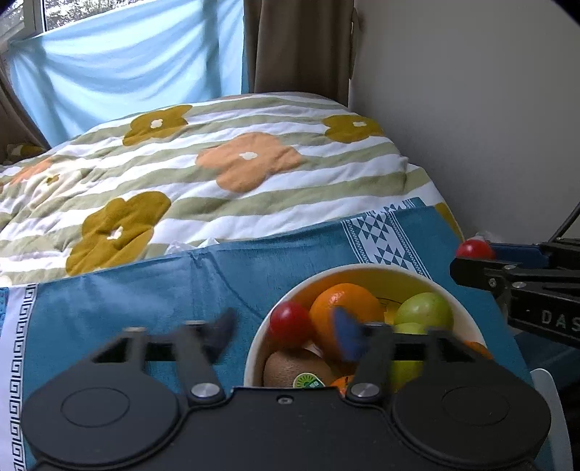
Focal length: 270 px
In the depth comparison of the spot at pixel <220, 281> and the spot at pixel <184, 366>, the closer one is the spot at pixel <184, 366>.
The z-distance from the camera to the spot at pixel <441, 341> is 85 millimetres.
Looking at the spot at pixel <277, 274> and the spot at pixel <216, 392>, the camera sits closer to the spot at pixel <216, 392>.
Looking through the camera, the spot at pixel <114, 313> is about 225 millimetres away.
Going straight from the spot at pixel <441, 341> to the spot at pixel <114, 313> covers 269 millimetres.
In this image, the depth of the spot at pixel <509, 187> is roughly 554 millimetres.
